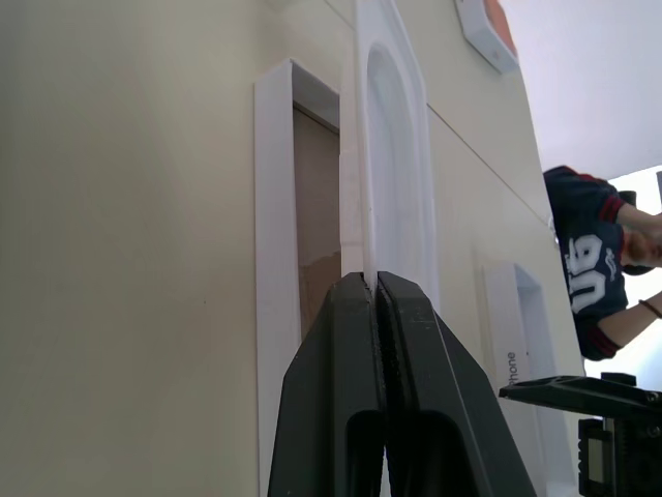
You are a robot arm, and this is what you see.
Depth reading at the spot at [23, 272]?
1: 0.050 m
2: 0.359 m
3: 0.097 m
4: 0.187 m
3: 0.097 m
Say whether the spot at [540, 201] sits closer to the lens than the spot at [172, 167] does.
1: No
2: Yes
1: No
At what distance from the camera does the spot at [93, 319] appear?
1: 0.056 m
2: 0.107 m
2: 0.107 m
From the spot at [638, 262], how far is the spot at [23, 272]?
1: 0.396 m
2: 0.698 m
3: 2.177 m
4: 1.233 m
4: 1.233 m
